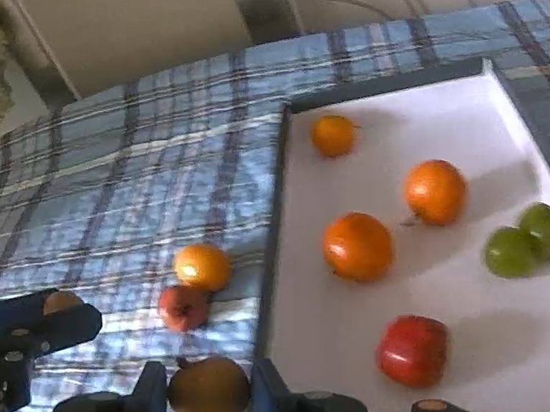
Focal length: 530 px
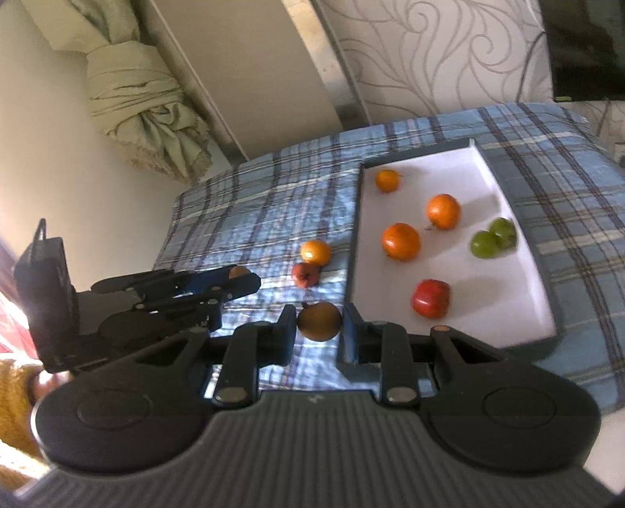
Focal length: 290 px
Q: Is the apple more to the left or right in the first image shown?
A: Right
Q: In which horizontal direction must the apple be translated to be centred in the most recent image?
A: Left
